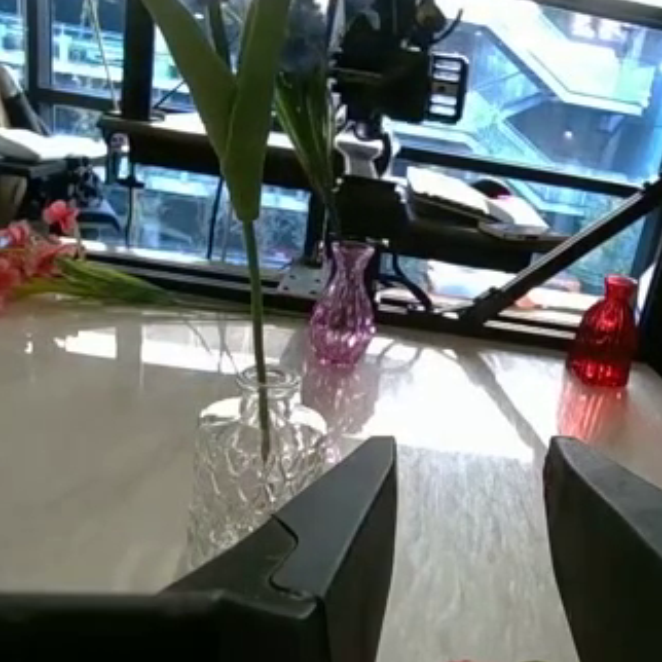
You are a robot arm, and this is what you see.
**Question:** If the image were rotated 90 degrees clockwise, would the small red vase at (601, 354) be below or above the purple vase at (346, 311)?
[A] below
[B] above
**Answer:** A

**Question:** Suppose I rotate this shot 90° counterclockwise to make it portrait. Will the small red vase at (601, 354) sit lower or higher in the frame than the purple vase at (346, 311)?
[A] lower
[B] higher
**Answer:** B

